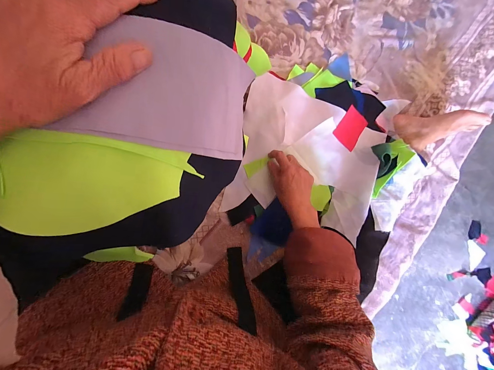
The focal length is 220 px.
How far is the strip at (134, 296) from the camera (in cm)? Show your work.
Edge pixels: (145, 263), (124, 320)
True span ≈ 10.3 cm
Span in the image = √((145 − 124)² + (320 − 263)²) = 61 px
Distance = focal length × true span / span in the image = 220 × 10.3 / 61 = 37.1 cm
